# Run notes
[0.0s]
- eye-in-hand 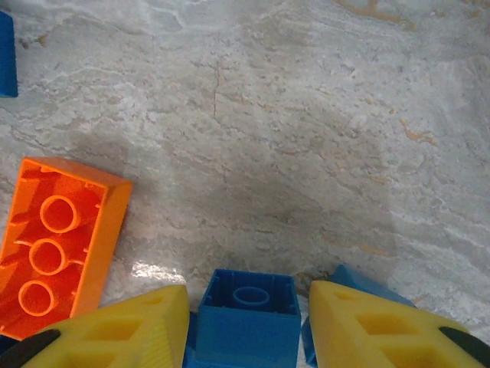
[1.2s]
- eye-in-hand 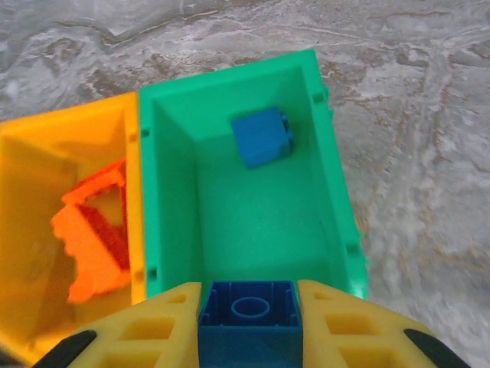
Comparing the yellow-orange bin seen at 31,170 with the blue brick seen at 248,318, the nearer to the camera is the blue brick.
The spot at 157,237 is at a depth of 17.5 cm.
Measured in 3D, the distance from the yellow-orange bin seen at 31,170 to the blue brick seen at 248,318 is 23.3 cm.
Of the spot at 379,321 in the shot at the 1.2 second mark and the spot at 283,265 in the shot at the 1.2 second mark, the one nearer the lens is the spot at 379,321 in the shot at the 1.2 second mark.
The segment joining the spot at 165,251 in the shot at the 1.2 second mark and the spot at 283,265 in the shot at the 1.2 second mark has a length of 9.7 cm.
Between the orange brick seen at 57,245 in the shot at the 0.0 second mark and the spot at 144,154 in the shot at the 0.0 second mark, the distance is 4.5 cm.
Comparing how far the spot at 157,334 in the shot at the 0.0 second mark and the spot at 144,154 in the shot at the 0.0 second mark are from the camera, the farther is the spot at 144,154 in the shot at the 0.0 second mark.
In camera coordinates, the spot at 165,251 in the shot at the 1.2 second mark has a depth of 17.8 cm.
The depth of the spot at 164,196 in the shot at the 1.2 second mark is 18.9 cm.
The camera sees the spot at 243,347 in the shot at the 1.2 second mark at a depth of 8.0 cm.
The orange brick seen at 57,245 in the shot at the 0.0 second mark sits 10.2 cm from the camera.
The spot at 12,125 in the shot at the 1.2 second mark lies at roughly 21.9 cm from the camera.
